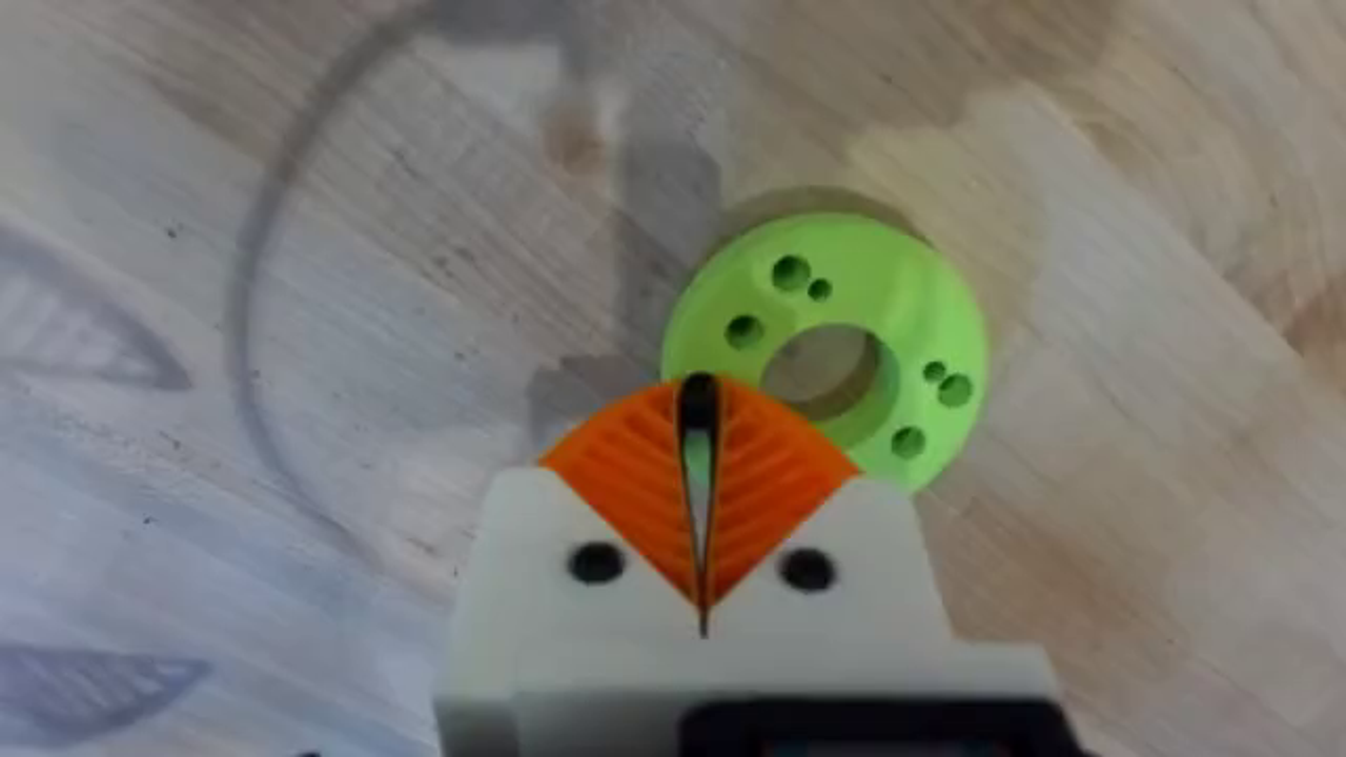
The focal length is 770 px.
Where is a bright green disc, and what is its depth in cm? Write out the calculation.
Position in the image: (825, 270)
Edges: (704, 267), (984, 399)
Size in pixels = √((984 - 704)² + (399 - 267)²) = 310 px
Real size ≈ 8.5 cm
Distance from the camera = focal length · real size / size in pixels = 770 · 8.5 / 310 = 21.1 cm
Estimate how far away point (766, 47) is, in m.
0.19
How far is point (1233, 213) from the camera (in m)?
0.22
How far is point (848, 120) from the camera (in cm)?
19.9
